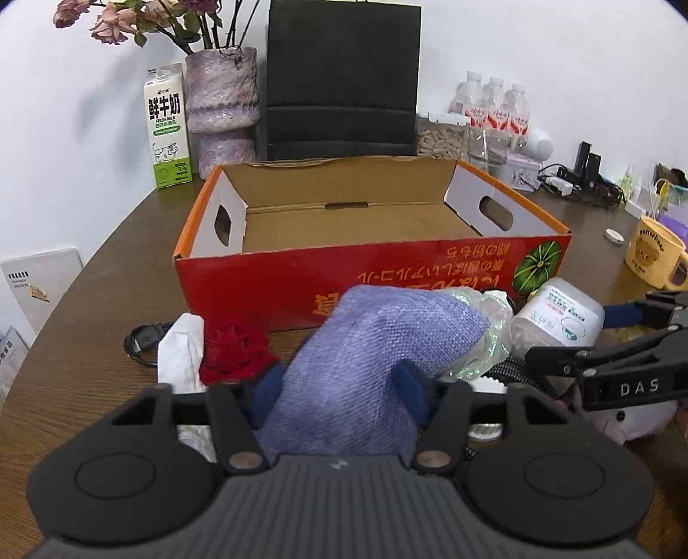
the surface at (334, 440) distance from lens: 126 millimetres
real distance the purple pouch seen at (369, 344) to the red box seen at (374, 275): 79 millimetres
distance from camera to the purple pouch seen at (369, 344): 147 millimetres
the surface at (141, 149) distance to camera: 557 millimetres
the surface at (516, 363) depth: 191 millimetres
